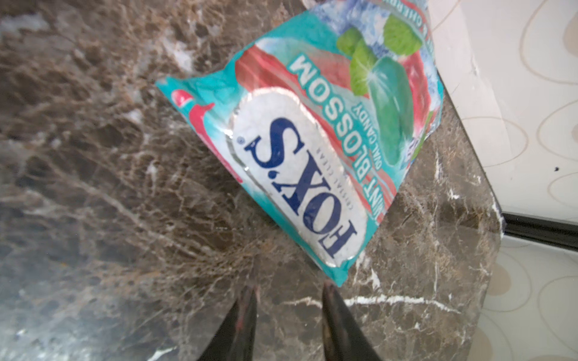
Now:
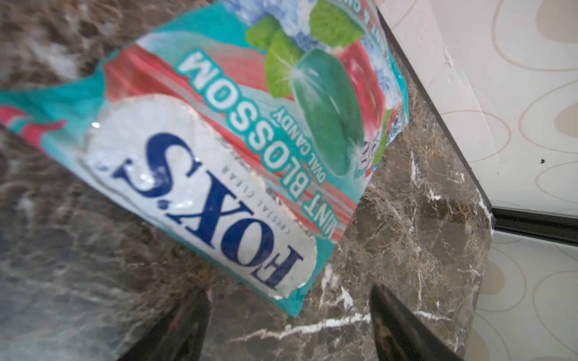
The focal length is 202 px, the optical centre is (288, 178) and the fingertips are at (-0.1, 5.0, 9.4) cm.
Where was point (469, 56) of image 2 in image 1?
[495, 66]
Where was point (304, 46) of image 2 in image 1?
[378, 53]
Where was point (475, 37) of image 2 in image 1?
[503, 48]
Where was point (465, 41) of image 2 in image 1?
[493, 52]
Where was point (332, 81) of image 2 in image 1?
[397, 84]
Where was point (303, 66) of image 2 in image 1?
[376, 71]
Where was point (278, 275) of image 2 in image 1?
[338, 244]
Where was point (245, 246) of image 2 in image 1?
[320, 215]
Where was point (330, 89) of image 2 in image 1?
[394, 90]
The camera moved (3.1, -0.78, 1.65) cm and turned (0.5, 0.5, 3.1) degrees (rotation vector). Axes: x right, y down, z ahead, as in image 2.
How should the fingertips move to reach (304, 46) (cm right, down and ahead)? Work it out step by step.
Match in image 1: (378, 53)
Lens distortion: small
Corrected for the turn = (378, 53) rotated by (-0.5, -0.5, -3.1) degrees = (369, 51)
Disparity in x = 369 − 304 = 65 px
Pixels from centre = 369 − 288 = 81 px
Depth = (focal length × move right − pixels from centre × move ahead) / disparity = (202 × 3.1 − 81 × 1.65) / 65 = (626.2 − 133.65) / 65 = 492.55 / 65 = 7.6 cm
Right of the camera ≈ 0.6 cm
Down from the camera ≈ -4.7 cm
From the fingertips = (right, down, depth) − fingertips = (0.6, -4.7, 7.6) − (-0.1, 5.0, 9.4) = (0.7, -9.7, -1.8) cm
Between the fingers? no
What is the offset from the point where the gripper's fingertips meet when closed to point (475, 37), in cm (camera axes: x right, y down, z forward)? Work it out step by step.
Match in image 1: (503, 48)
Lens distortion: small
Corrected for the turn = (503, 48) rotated by (-0.5, -0.5, -3.1) degrees = (491, 40)
Disparity in x = 491 − 475 = 16 px
Pixels from centre = 491 − 288 = 203 px
Depth = (focal length × move right − pixels from centre × move ahead) / disparity = (202 × 3.1 − 203 × 1.65) / 16 = (626.2 − 334.95) / 16 = 291.25 / 16 = 18.2 cm
Right of the camera ≈ 16.8 cm
Down from the camera ≈ -12.0 cm
From the fingertips = (right, down, depth) − fingertips = (16.8, -12.0, 18.2) − (-0.1, 5.0, 9.4) = (16.9, -17.0, 8.8) cm
Between the fingers? no
